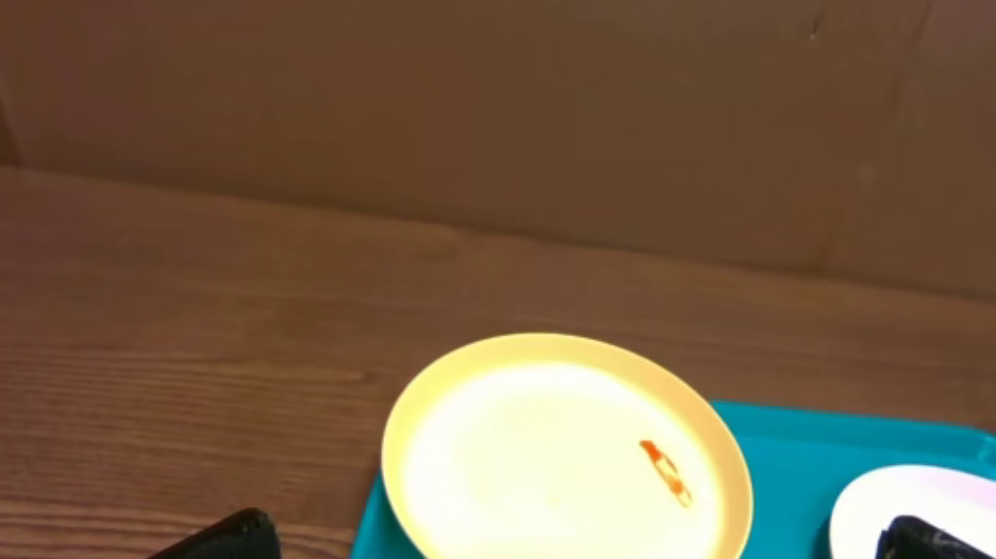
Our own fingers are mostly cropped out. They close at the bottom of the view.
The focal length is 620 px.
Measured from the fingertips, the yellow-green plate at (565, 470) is 0.24 meters away.
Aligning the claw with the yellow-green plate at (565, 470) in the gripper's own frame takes 0.01 meters to the left and 0.14 meters down.
